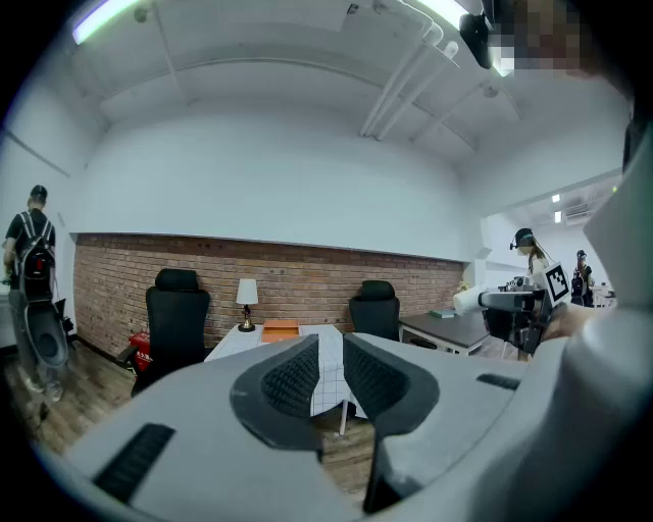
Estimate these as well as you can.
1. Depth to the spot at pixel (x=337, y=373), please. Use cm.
67.1 cm
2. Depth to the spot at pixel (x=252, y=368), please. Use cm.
6.0 cm
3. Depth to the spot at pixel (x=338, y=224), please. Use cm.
128.2 cm
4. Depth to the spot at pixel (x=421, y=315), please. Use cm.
155.9 cm
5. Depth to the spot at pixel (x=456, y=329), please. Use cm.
102.1 cm
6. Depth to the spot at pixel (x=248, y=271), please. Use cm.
119.2 cm
